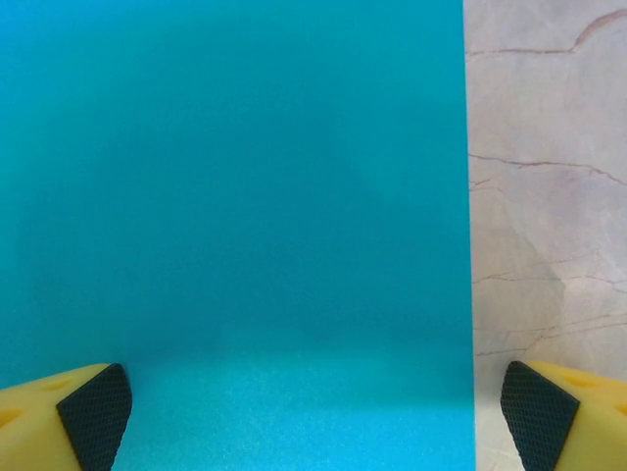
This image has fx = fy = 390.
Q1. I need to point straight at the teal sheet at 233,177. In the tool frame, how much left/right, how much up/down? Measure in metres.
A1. 0.017 m to the left; 0.049 m up

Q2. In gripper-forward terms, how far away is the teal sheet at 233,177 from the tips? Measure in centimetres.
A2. 0.8 cm

